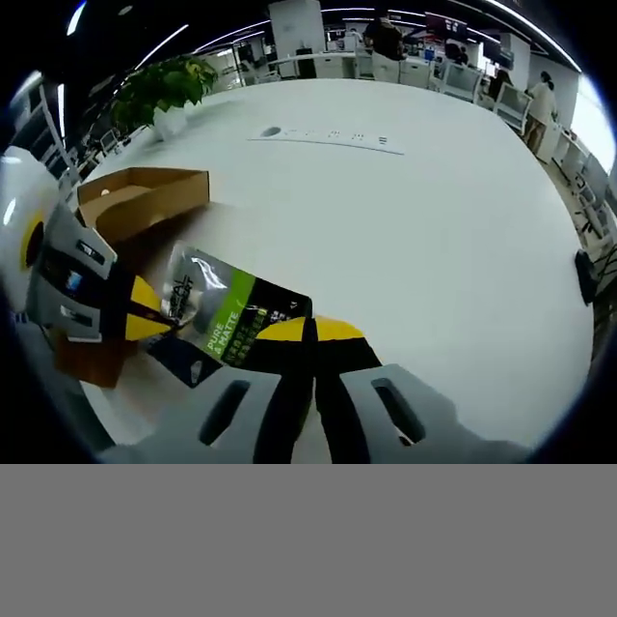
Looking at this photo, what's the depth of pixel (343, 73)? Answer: 221.2 cm
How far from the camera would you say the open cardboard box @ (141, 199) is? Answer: 13.8 cm
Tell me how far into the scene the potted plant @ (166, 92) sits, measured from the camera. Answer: 38.1 cm
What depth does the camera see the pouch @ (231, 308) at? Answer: 14.2 cm
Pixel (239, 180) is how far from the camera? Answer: 27.5 cm
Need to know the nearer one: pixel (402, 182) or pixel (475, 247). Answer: Pixel (475, 247)
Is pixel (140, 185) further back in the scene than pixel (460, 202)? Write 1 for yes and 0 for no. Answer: 1
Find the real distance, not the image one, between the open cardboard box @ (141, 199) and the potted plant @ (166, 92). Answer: 51.6 cm
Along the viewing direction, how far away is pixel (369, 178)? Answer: 24.2 cm
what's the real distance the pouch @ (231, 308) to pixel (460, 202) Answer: 27.4 cm
